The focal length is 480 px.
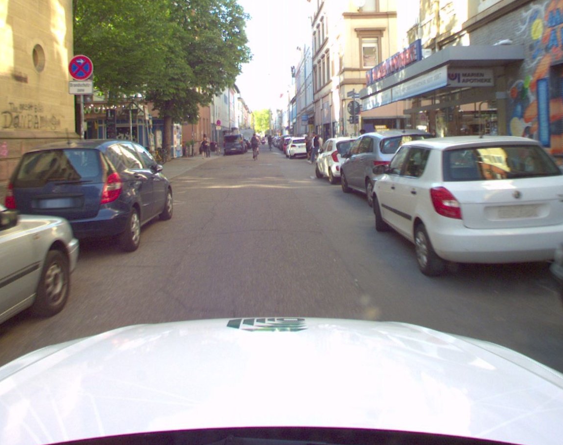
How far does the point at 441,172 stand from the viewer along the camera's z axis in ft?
16.6

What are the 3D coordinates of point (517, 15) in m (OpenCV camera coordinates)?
(5.23, -4.53, 10.22)

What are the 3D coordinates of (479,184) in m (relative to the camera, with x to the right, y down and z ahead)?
(1.99, -0.41, 4.95)

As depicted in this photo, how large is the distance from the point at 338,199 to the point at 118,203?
6.43 m

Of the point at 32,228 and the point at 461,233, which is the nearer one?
the point at 32,228

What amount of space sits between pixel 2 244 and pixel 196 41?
24574mm

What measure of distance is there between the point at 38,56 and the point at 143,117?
19.1m

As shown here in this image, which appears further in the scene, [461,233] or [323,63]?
[323,63]

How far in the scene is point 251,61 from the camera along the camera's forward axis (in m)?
31.0

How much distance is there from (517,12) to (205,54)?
19528 mm

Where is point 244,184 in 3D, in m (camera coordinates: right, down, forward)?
(-1.24, -1.26, 15.37)

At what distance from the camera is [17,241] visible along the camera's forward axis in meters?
3.79

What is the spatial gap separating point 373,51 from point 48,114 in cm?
2804

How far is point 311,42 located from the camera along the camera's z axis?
166 feet

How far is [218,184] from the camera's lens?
15526 mm

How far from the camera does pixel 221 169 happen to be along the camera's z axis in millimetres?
22677

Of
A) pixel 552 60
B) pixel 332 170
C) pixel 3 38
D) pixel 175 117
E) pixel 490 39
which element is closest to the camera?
pixel 552 60

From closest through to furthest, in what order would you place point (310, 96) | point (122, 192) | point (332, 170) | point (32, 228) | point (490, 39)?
1. point (32, 228)
2. point (122, 192)
3. point (490, 39)
4. point (332, 170)
5. point (310, 96)

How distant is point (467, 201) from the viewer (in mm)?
4599

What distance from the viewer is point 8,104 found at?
36.4 feet

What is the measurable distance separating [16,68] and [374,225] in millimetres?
9748

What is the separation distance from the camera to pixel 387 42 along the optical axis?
1231 inches

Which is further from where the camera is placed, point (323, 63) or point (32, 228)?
point (323, 63)
